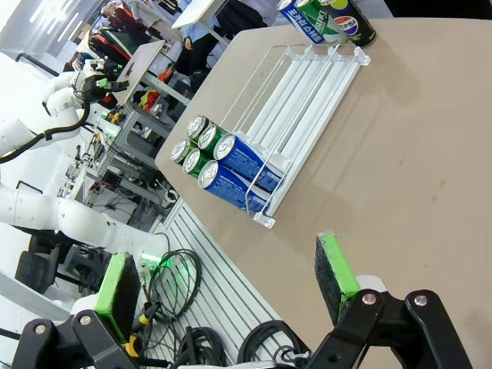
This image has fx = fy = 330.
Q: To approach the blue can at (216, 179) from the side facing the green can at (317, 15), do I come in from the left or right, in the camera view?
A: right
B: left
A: A
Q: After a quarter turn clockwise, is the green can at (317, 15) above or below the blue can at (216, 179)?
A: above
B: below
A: B
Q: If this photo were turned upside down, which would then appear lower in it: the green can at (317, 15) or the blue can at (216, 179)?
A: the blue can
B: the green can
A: B
